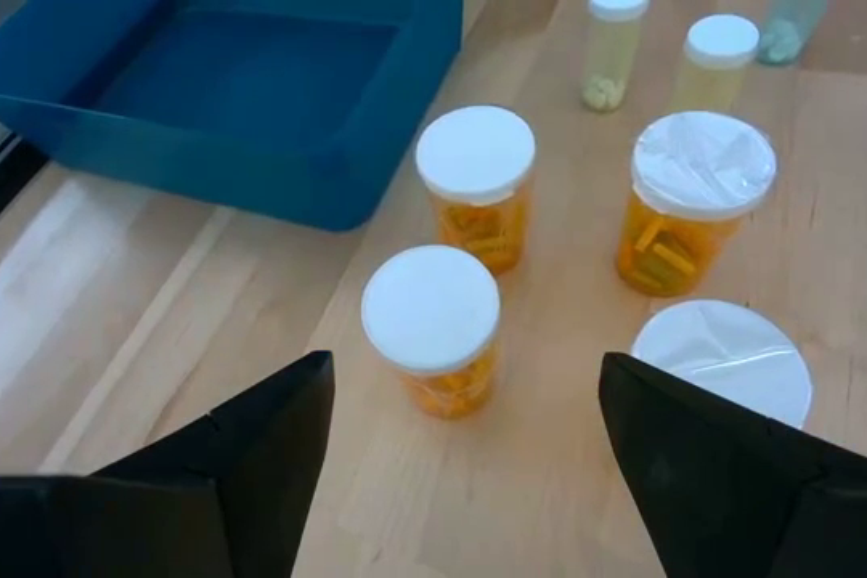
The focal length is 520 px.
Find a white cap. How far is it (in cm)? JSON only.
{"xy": [710, 342], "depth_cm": 14.5}
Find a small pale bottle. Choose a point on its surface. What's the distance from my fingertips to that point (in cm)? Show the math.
Where the fingertips would meet: at (465, 385), depth: about 11.0 cm
Small pale bottle: at (614, 29), depth: about 24.4 cm
Ahead = object depth - fingertip depth = 24.4 - 11.0 = 13.4 cm
Right of the fingertips: about 8.3 cm
Down from the fingertips: about -14.4 cm
Total distance = sqrt(ahead^2 + right^2 + down^2) = sqrt(13.4^2 + 8.3^2 + (-14.4)^2) = 21.3 cm
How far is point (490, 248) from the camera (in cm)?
22.9
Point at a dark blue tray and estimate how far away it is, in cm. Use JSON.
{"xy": [240, 103], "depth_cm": 34.3}
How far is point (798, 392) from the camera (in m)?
0.136
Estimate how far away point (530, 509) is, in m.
0.194
